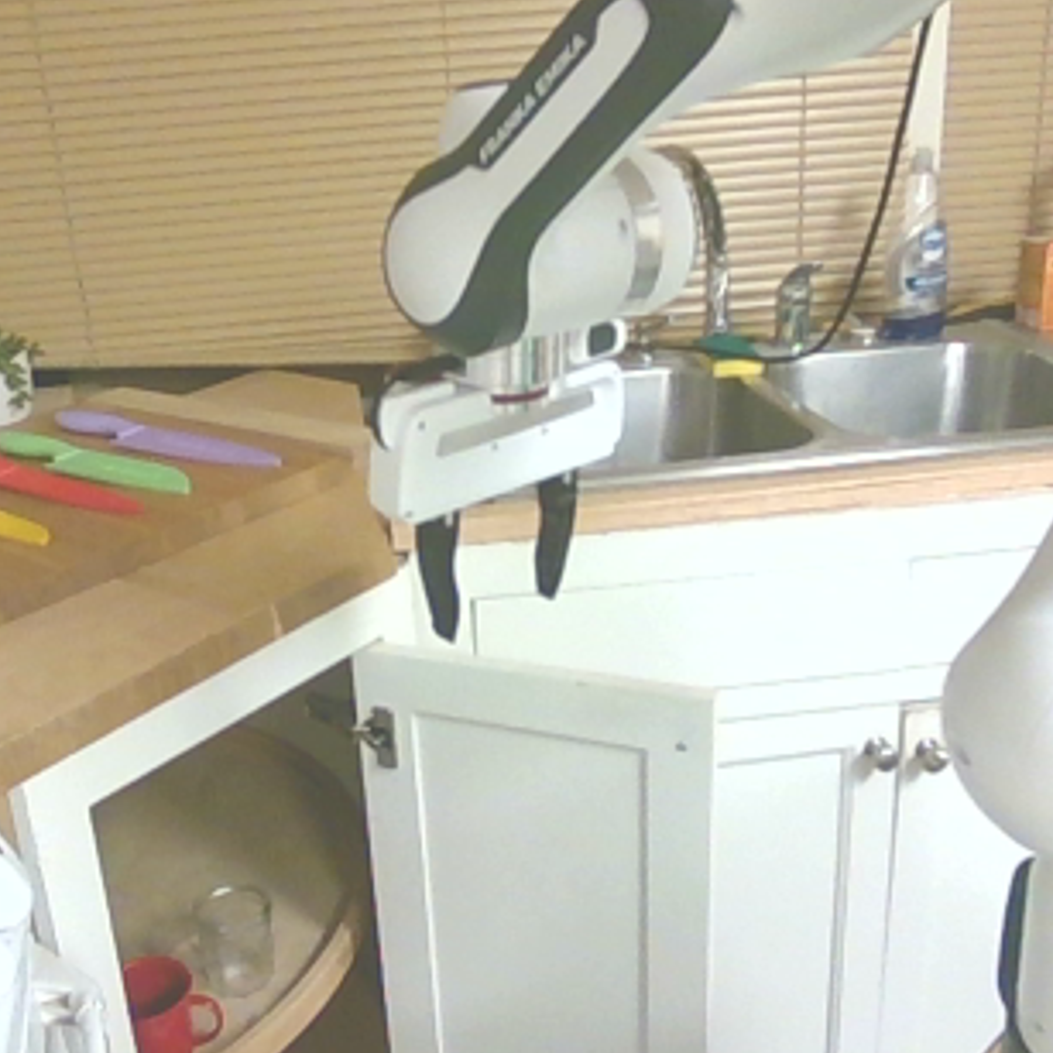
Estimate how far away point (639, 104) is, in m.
0.593
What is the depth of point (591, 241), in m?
0.710
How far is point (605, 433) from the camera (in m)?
0.934
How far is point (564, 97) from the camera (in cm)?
61.5
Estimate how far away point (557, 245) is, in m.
0.697
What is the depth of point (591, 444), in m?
0.928
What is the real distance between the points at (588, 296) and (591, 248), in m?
0.026
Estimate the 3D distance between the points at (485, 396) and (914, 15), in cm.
35.0
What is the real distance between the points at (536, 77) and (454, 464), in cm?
28.3
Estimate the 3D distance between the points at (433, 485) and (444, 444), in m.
0.027
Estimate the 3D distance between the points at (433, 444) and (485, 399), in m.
0.045
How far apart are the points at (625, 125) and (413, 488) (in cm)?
29.5
